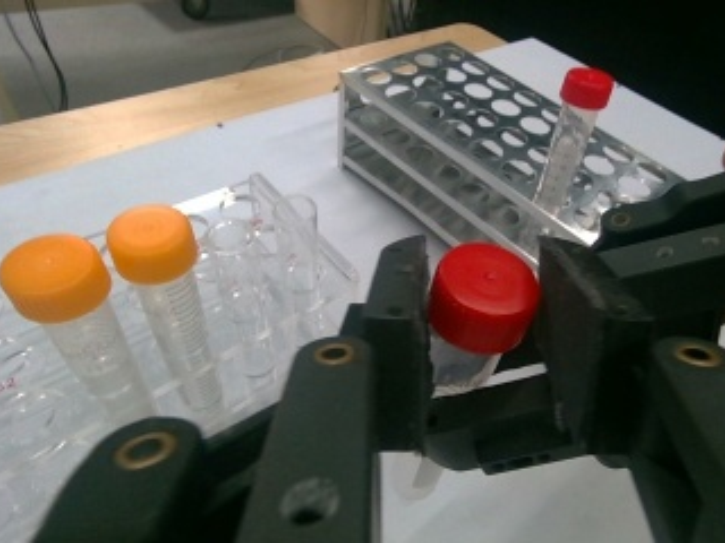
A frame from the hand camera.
Input: how far away is the red cap at pixel x=483, y=290 from the camera in this shot
A: 20.9 cm
B: 9.5 cm
Output: B
Input: What depth does the camera see the orange cap at pixel x=53, y=274 at?
A: 20.1 cm
B: 6.7 cm
C: 11.6 cm
D: 34.8 cm
Output: C
Input: In this image, is the red cap at pixel x=483, y=290 narrower than 3 cm?
A: No
B: Yes
Output: B
Input: The red cap at pixel x=483, y=290 to the orange cap at pixel x=53, y=274, how far?
A: 14.7 cm
B: 10.3 cm
C: 7.2 cm
Output: B
